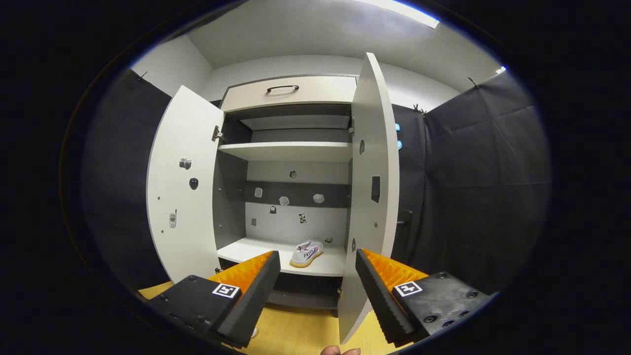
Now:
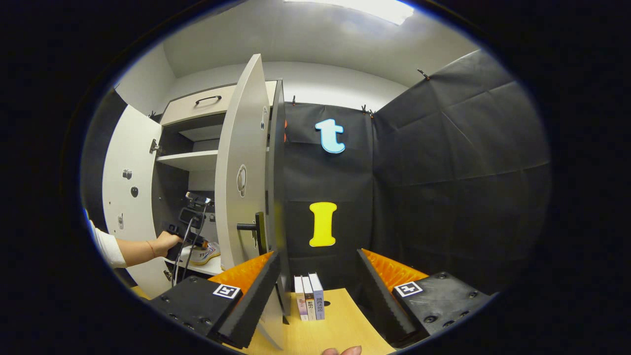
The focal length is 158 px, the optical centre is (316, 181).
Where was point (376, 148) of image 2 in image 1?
[429, 147]
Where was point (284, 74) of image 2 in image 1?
[338, 68]
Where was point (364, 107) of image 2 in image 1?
[416, 106]
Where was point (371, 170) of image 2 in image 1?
[424, 169]
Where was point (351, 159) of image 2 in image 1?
[406, 157]
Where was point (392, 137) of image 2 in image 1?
[445, 139]
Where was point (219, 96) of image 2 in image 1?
[296, 86]
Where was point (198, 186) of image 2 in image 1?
[255, 176]
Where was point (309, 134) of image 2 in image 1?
hidden
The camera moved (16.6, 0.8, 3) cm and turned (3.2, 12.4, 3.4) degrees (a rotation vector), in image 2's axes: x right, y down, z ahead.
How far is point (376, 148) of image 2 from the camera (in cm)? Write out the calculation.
In image 1: (429, 147)
Lens distortion: too large to triangulate
Estimated depth ≈ 109.7 cm
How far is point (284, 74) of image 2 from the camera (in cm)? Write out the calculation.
In image 1: (338, 68)
Lens distortion: too large to triangulate
Estimated depth ≈ 132.2 cm
